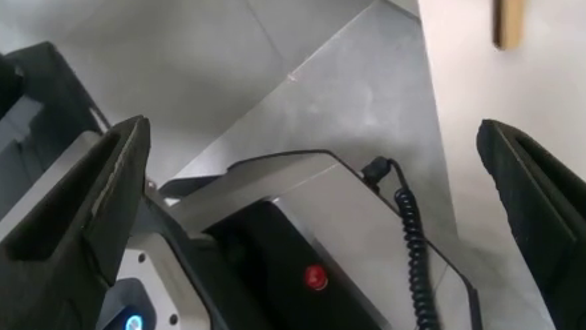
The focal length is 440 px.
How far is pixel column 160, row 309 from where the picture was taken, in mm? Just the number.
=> 364
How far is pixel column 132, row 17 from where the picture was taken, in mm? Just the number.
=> 694
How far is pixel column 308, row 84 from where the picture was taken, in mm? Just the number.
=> 913
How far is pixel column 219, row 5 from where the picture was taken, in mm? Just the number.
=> 762
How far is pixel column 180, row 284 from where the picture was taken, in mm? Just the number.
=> 375
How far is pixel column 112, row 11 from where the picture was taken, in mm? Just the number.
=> 672
